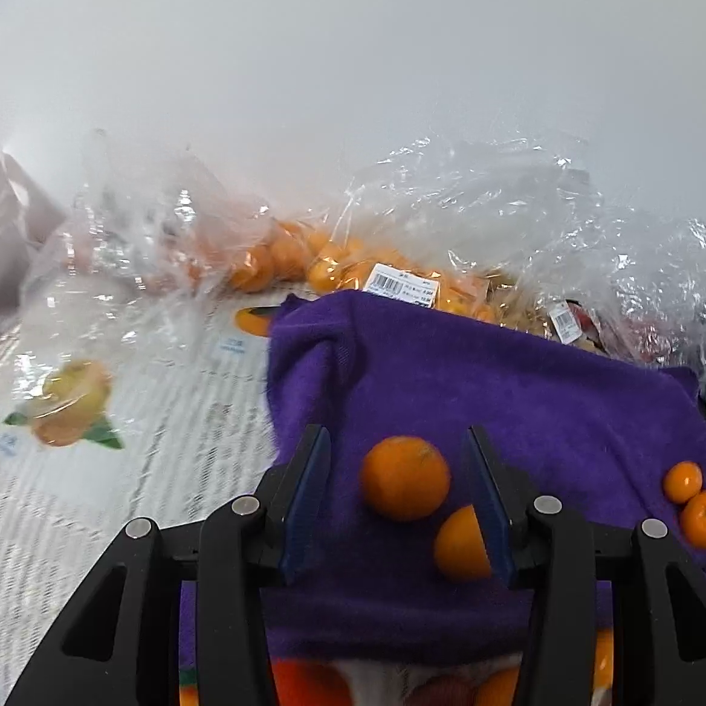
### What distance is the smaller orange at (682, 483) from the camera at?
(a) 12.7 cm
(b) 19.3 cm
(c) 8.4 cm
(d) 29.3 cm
b

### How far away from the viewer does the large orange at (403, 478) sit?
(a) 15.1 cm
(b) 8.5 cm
a

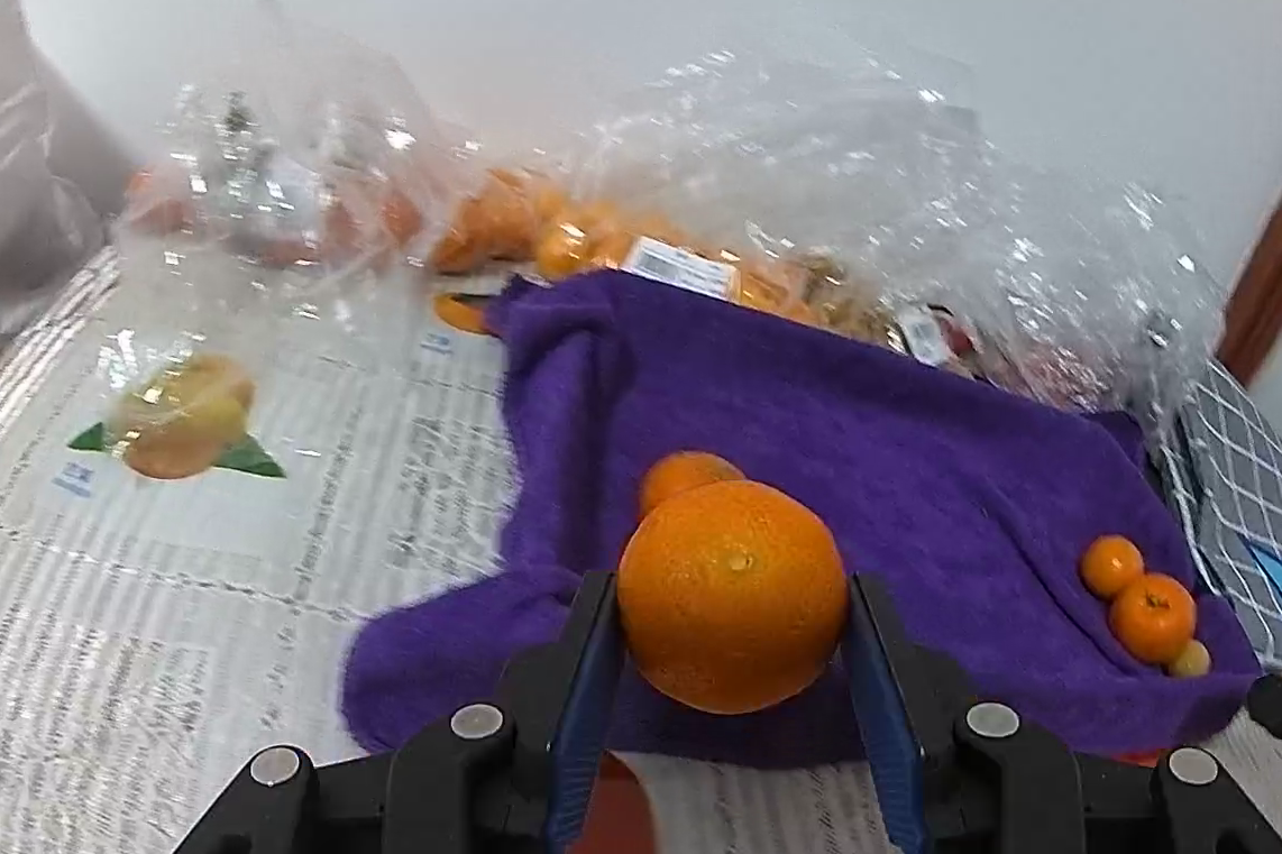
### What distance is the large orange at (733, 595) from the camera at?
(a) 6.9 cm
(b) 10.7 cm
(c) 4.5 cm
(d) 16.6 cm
b

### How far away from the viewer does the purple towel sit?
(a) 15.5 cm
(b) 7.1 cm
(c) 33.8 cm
c

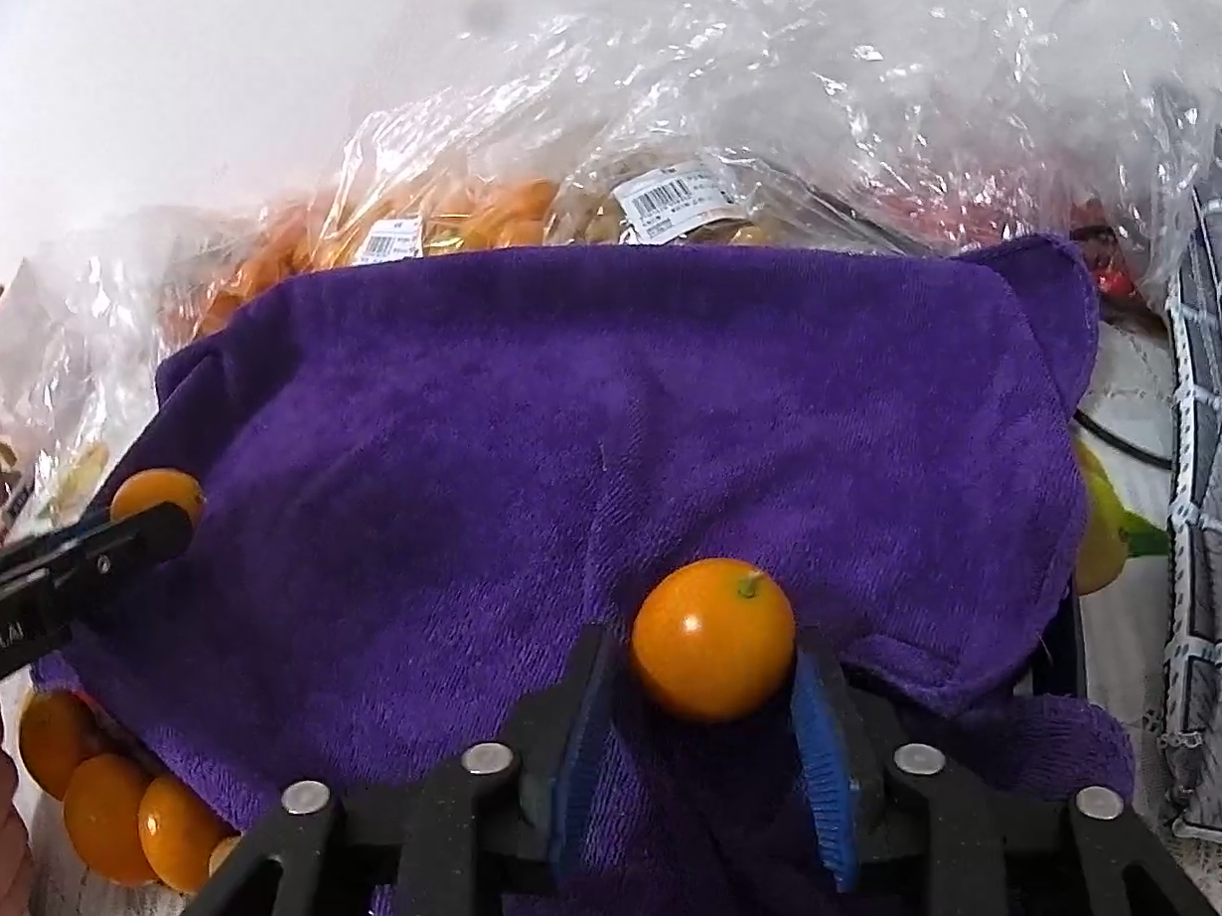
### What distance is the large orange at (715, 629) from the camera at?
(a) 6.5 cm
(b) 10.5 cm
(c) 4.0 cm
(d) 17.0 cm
b

